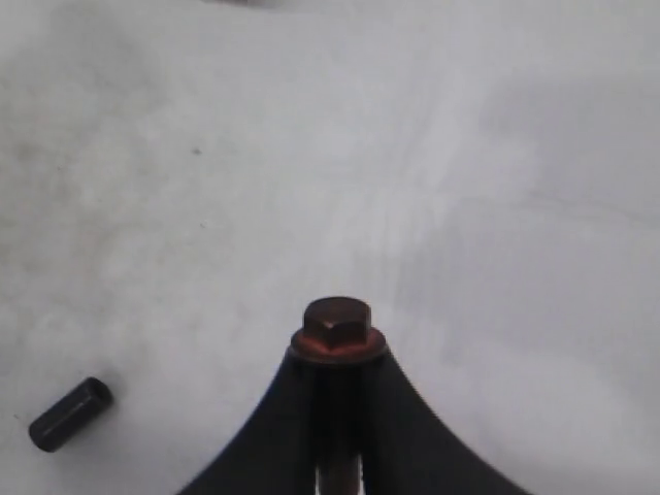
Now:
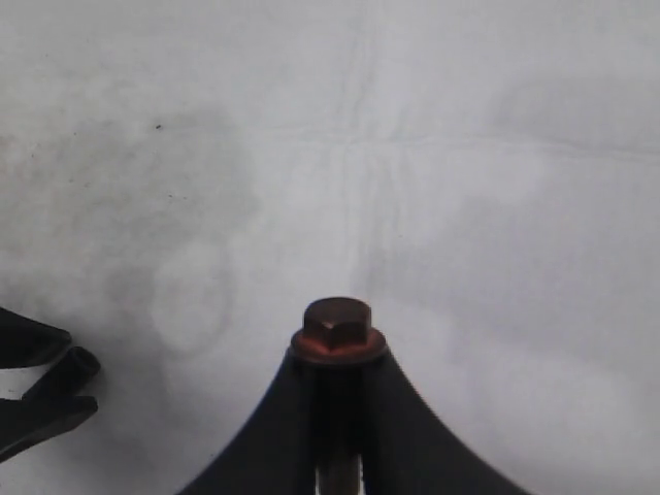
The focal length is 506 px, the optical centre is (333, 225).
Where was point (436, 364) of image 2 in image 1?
hidden
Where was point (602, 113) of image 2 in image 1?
out of view
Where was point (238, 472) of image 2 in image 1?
on the gripper
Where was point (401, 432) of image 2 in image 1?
on the gripper
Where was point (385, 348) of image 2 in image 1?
on the gripper
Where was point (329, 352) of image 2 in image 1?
on the gripper
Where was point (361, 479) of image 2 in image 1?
on the gripper
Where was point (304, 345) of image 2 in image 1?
on the gripper
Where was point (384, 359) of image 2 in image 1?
on the gripper
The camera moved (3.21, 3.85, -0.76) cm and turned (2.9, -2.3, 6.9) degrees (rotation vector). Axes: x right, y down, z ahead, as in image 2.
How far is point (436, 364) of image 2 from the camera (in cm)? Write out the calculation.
Same point in image 1: hidden, so can't triangulate
Estimated depth ~ 25.0 cm
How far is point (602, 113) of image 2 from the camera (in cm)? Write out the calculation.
Same point in image 1: out of view, so can't triangulate
Estimated depth ~ 26.8 cm
